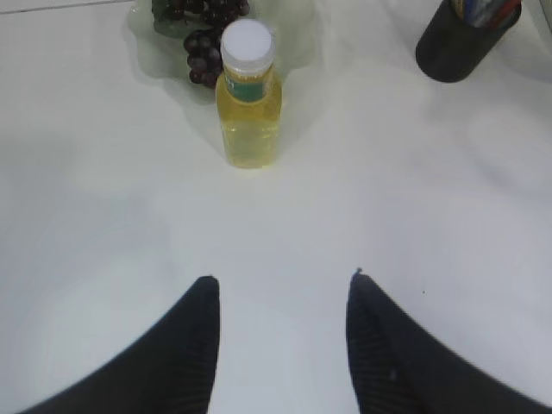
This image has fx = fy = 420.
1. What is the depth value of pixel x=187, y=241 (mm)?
476 millimetres.
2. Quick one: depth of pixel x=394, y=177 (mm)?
510 millimetres.
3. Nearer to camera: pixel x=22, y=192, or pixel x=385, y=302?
Pixel x=385, y=302.
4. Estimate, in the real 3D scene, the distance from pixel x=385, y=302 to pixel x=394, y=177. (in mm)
429 millimetres.
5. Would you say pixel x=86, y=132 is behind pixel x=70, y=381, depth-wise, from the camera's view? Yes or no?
Yes.
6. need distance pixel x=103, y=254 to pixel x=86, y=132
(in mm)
151 millimetres.
